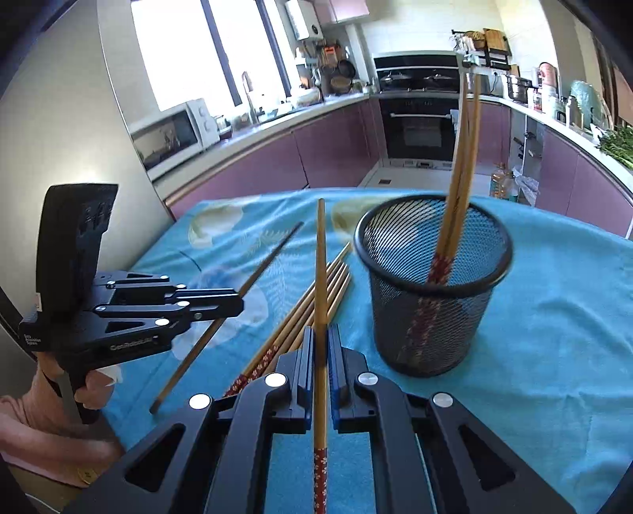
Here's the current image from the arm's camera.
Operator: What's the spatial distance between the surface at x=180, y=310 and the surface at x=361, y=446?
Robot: 15 centimetres
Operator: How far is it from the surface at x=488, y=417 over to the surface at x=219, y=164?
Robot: 90 centimetres
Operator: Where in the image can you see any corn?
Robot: I can't see the corn here.
